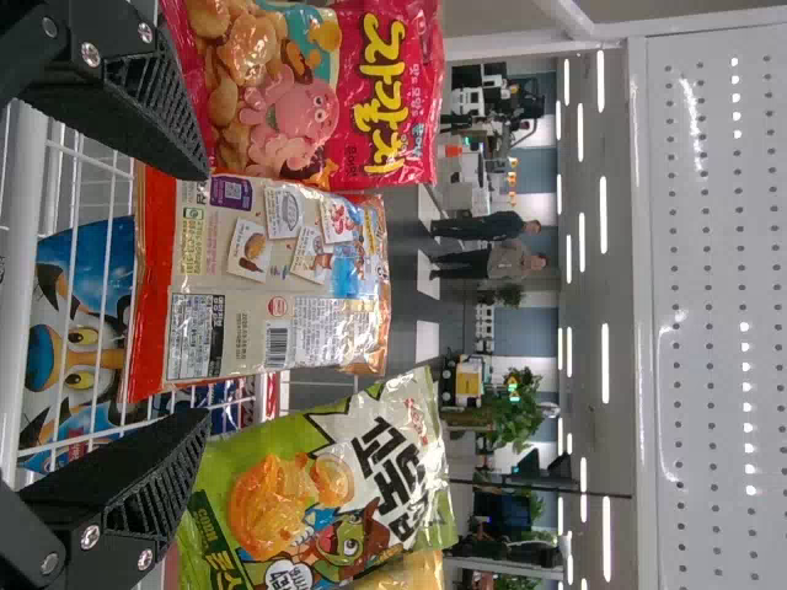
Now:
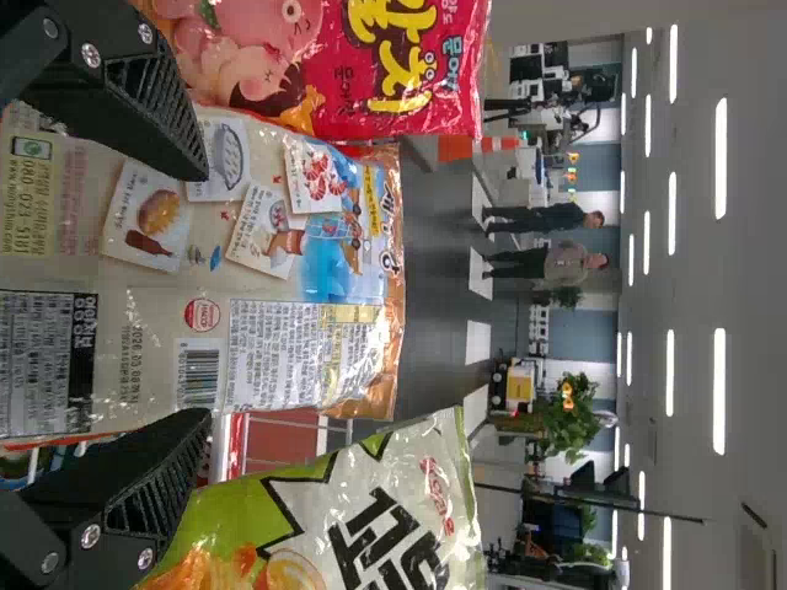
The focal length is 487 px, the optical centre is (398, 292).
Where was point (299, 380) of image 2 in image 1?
[331, 347]
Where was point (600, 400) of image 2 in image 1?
[544, 392]
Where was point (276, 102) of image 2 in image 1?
[307, 170]
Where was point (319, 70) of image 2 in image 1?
[334, 149]
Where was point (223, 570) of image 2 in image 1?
[289, 466]
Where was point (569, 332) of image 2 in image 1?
[514, 329]
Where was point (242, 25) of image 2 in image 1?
[291, 126]
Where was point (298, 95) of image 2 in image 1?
[321, 165]
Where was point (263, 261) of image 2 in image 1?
[310, 273]
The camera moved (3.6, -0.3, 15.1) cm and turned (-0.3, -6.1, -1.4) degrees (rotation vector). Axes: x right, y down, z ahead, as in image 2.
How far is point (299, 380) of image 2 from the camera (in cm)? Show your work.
Match in image 1: (331, 347)
Lens distortion: small
Corrected for the turn = (331, 347) rotated by (0.3, 6.1, 1.4) degrees = (382, 343)
Disparity in x = 382 − 299 = 83 px
Pixels from centre = 382 − 398 = -16 px
Depth = (focal length × move right − pixels from centre × move ahead) ÷ disparity = (487 × 3.6 − (-16) × 15.1) ÷ 83 = (1753.2 − (-241.6)) ÷ 83 = 1994.8 ÷ 83 = 24.0 cm
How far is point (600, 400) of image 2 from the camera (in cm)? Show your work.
Match in image 1: (544, 392)
Lens distortion: small
Corrected for the turn = (544, 392) rotated by (0.3, 6.1, 1.4) degrees = (600, 397)
Disparity in y = 397 − 400 = -3 px, too small to triangulate
Depth by eye ≈ 675.0 cm
